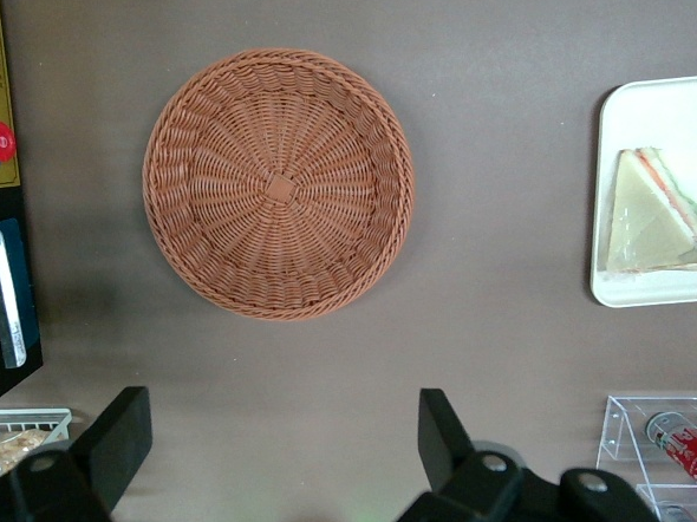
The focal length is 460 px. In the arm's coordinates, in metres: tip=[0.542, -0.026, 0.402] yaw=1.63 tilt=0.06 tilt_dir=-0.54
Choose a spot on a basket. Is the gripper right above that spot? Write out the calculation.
Basket: pixel (278, 171)
Where the gripper would land: (321, 221)
Offset right in the image ≈ -0.049 m
Offset up in the image ≈ 0.058 m
Image right, in the arm's axes = (cos(yaw), sin(yaw)) = (cos(1.63), sin(1.63)) = (-0.059, 0.998)
Image up, in the arm's axes = (-sin(yaw), cos(yaw)) = (-0.998, -0.059)
Move = offset right * image right + offset up * image up = -0.049 * (-0.059, 0.998) + 0.058 * (-0.998, -0.059) = (-0.055, -0.052) m
Target = tip + move = (0.542, -0.026) + (-0.055, -0.052) = (0.487, -0.078) m
Distance to move = sqrt((-0.055)^2 + (-0.052)^2) = 0.076 m
Lined up (within 0.02 m)? 0.076 >= 0.02, so no
